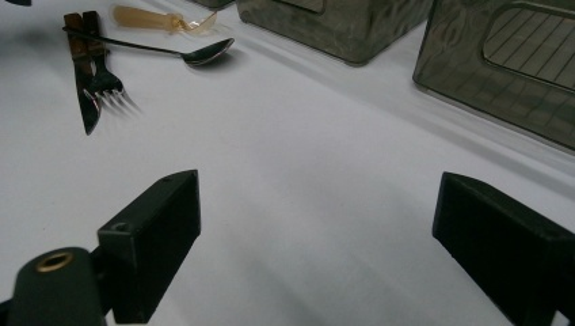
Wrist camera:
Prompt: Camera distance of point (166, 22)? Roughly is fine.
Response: 292 mm.

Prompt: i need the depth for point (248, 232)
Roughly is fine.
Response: 144 mm.

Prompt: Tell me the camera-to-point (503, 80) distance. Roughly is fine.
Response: 158 mm.

